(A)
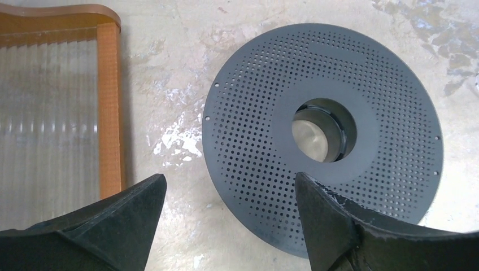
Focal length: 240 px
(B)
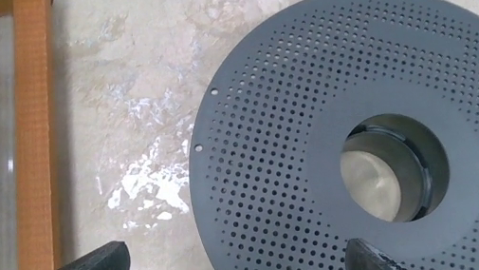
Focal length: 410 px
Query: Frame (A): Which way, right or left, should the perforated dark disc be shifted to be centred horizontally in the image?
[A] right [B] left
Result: B
